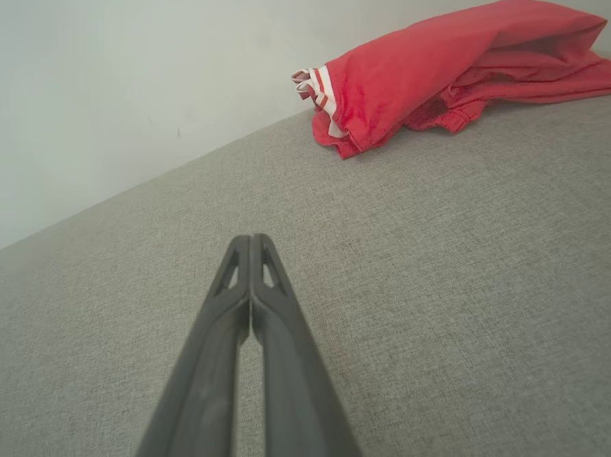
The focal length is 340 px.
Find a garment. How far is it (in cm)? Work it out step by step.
Position in the image: (462, 66)
Endpoints: (315, 106), (597, 37)
Apparent span = √((597 - 315)² + (106 - 37)²) = 290 px
Physical span ≈ 20.4 cm
Distance from the camera = focal length · physical span / apparent span = 340 · 20.4 / 290 = 23.9 cm
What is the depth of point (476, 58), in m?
0.238
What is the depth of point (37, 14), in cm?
48.1
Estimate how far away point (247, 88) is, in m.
0.566
